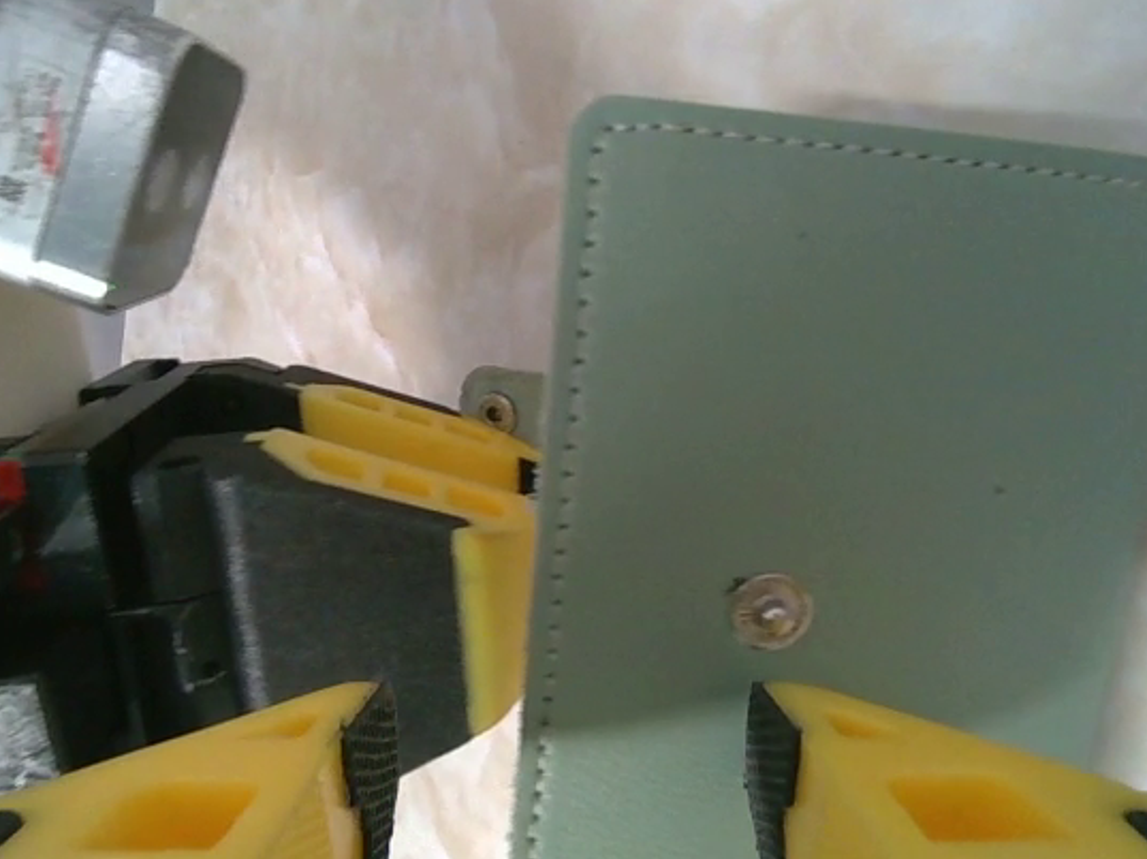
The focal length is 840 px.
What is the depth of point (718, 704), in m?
0.098
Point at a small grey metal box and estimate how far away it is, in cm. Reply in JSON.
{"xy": [88, 142], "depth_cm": 11.6}
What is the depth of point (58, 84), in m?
0.114
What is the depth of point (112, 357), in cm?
52.1
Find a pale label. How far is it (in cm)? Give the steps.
Pixel: (39, 137)
Edge pixels: (8, 216), (48, 68)
Size in pixels = √((48 − 8)² + (216 − 68)²) = 153 px
Physical size ≈ 2.1 cm
Depth = focal length × physical size ÷ size in pixels = 840 × 2.1 ÷ 153 = 11.5 cm
